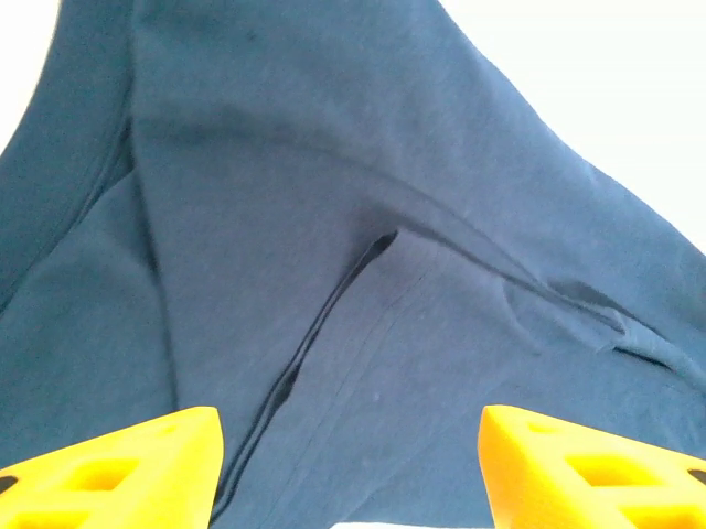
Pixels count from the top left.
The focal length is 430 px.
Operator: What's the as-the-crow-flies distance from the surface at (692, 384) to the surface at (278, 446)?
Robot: 30.2cm
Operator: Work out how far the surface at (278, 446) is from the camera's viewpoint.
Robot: 16.1cm
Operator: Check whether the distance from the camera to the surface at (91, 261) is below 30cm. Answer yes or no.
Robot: yes
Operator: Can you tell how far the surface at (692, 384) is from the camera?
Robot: 30.1cm
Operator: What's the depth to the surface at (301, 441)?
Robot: 16.6cm
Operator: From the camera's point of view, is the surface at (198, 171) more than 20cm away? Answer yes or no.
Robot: no
